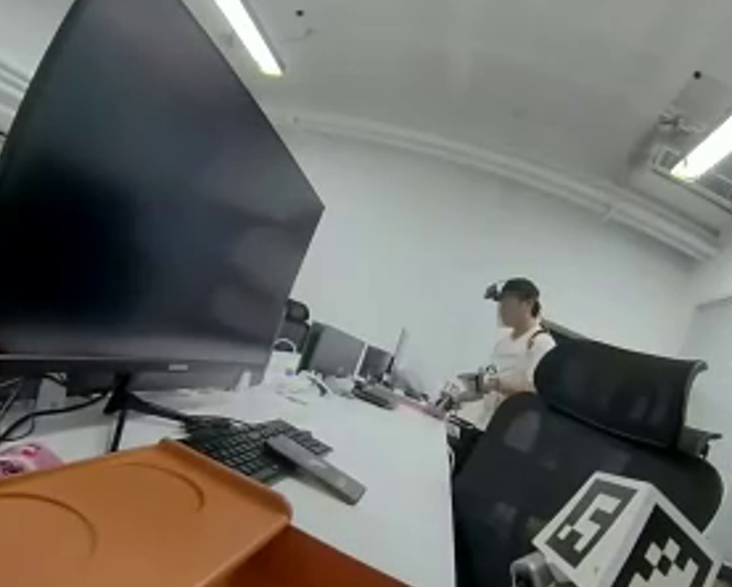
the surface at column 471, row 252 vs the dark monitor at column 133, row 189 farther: The surface at column 471, row 252
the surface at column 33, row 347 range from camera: 0.282 m
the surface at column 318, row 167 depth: 4.017 m
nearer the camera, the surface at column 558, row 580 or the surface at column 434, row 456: The surface at column 558, row 580
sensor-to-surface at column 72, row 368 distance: 0.331 m
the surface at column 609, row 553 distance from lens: 0.141 m
